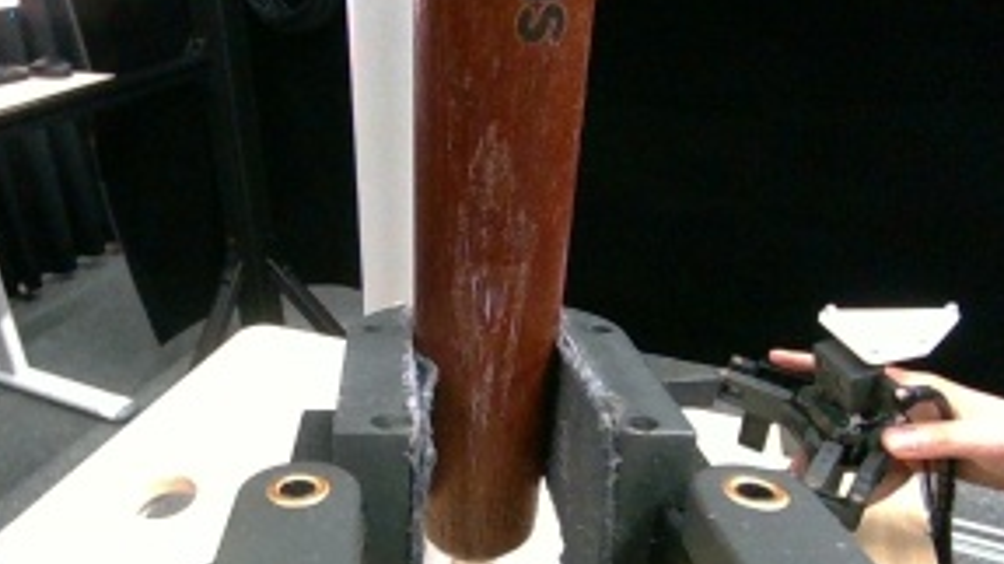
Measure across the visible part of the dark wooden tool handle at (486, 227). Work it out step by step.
True span ≈ 1.7 cm
Endpoints: (419, 223), (569, 234)
Apparent span = √((569 - 419)² + (234 - 223)²) = 150 px
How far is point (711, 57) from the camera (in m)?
1.151
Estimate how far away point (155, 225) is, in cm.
170.0
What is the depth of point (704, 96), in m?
1.176
